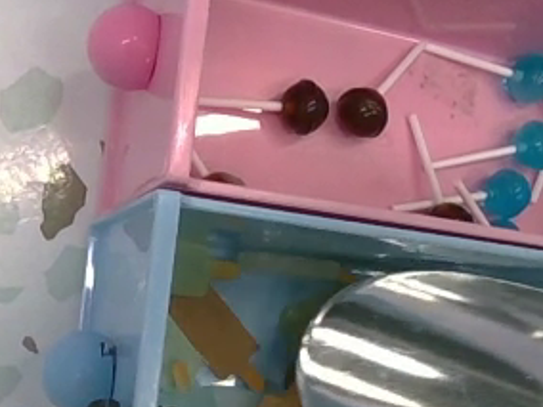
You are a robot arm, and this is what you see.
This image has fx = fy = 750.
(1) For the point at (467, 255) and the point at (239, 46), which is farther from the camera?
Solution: point at (239, 46)
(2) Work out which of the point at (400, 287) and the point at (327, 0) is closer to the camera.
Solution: point at (400, 287)
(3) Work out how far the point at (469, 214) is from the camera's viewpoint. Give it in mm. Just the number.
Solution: 235
